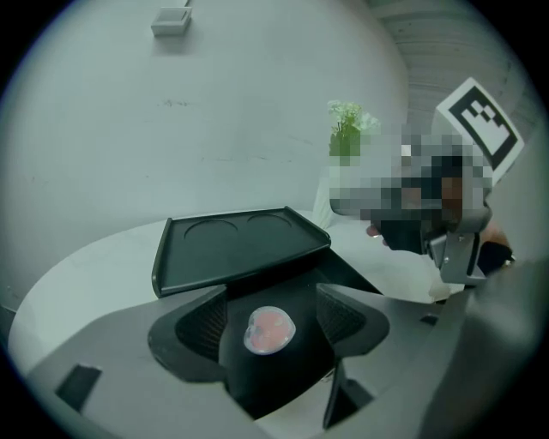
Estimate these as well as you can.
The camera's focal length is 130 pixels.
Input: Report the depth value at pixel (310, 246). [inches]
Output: 7.9 inches
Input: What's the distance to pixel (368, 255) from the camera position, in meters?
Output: 0.307 meters
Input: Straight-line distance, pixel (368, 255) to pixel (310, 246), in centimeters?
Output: 23.6 centimeters
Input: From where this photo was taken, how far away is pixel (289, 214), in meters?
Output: 0.281 meters
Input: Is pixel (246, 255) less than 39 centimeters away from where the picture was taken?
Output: Yes
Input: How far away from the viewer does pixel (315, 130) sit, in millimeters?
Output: 434 millimeters
